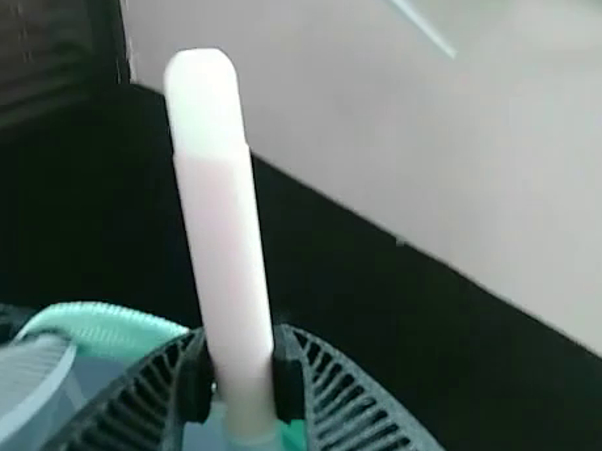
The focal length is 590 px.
Question: From the camera's point of view, which is nearer: pixel 1,251 or the pen at 217,186? Answer in a sentence.
Answer: The pen at 217,186 is nearer.

Question: Okay, pixel 140,442 versus pixel 37,247: which one's closer to the camera? Answer in a sentence.
Answer: I'd say pixel 140,442.

Question: I need to know if pixel 455,302 is closer than 1 m to the camera. (Y/N)
Answer: Y

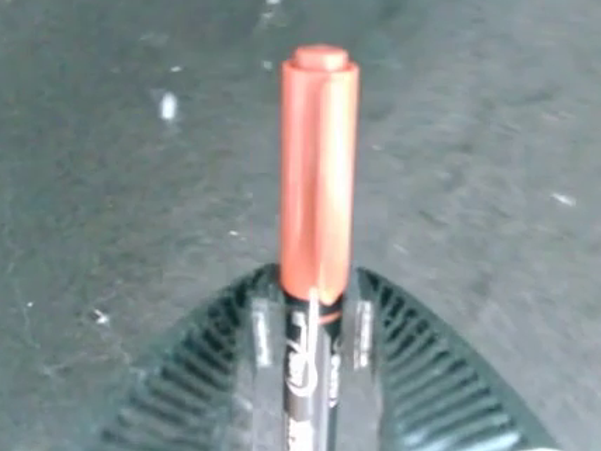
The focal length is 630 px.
Question: From the camera's point of view, which is nearer: the red cap at 319,169 or pixel 523,385? Answer in a sentence.
Answer: The red cap at 319,169 is nearer.

Question: Okay, pixel 110,75 versus pixel 289,219: which one's closer to the camera? Answer in a sentence.
Answer: I'd say pixel 289,219.

Question: I need to know if pixel 433,287 is closer than 0.34 m to the camera. (Y/N)
Answer: Y

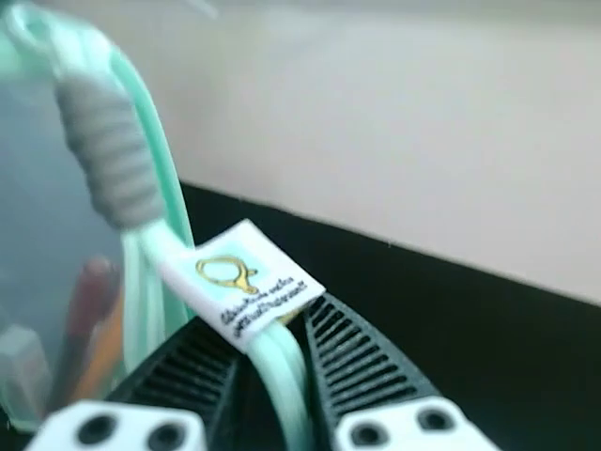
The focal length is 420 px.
Question: From the camera's point of view, which is nearer: the strap at 283,371 or pixel 551,354? Answer in a sentence.
Answer: The strap at 283,371 is nearer.

Question: Okay, pixel 485,220 versus pixel 243,292: which one's closer to the camera? Answer in a sentence.
Answer: I'd say pixel 243,292.

Question: I need to know if pixel 282,179 is closer than 0.8 m to the camera. (Y/N)
Answer: Y

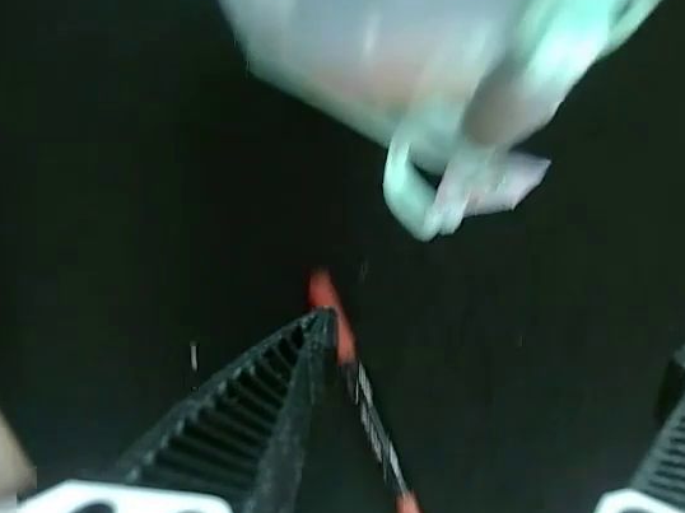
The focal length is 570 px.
Question: I need to know if pixel 601,247 is closer than 0.51 m to the camera. (Y/N)
Answer: Y

